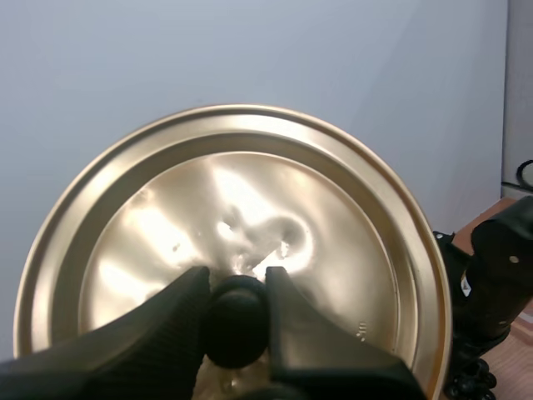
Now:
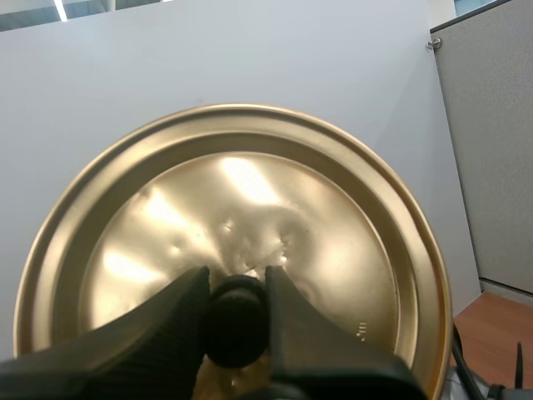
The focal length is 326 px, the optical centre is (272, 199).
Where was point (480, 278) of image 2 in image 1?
[503, 183]
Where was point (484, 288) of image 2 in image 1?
[504, 194]
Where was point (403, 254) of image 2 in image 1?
moved
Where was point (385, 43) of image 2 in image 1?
out of view
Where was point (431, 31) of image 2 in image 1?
out of view
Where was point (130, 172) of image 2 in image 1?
moved
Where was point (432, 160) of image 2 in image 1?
[479, 34]
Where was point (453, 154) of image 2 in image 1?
[506, 27]
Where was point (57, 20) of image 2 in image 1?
out of view
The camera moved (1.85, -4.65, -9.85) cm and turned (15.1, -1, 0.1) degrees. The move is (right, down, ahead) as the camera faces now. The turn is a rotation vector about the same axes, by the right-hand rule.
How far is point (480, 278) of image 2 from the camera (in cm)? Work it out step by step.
Match in image 1: (503, 183)
Lens distortion: small
With the camera's turn undone = (503, 183) rotated by (-15.1, 1, -0.1) degrees = (517, 270)
Parallax in x = 517 − 480 = 37 px
Pixels from centre = 517 − 272 = 245 px
Depth = (focal length × move right − pixels from centre × move ahead) / parallax = (326 × 1.85 − 245 × (-9.85)) / 37 = (603.1 − (-2413.25)) / 37 = 3016.35 / 37 = 81.5 cm
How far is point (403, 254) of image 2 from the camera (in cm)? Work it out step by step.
Match in image 1: it moved, so can't triangulate
Depth by eye ≈ 13.4 cm
